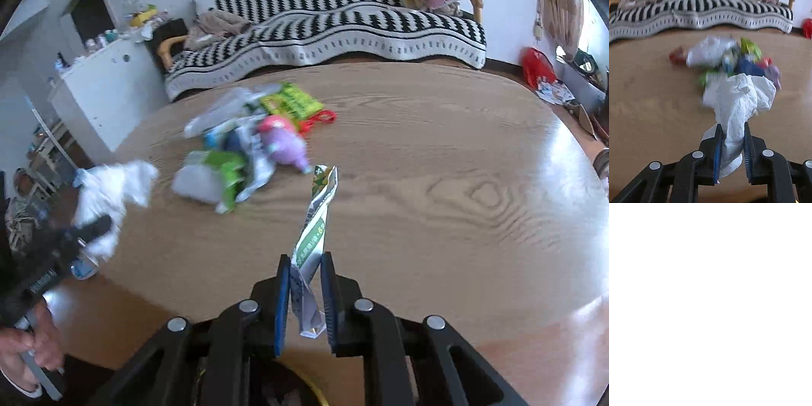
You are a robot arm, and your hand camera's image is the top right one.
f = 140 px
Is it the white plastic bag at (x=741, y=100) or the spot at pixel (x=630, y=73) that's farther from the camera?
The spot at pixel (x=630, y=73).

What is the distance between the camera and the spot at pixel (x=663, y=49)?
0.417 meters.

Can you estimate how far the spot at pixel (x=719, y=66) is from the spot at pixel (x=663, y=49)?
0.237 meters.

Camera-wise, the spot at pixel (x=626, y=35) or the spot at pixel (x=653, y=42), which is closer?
The spot at pixel (x=653, y=42).

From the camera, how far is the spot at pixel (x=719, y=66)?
0.288 meters.

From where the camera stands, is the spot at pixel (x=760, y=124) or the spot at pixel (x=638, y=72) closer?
The spot at pixel (x=760, y=124).

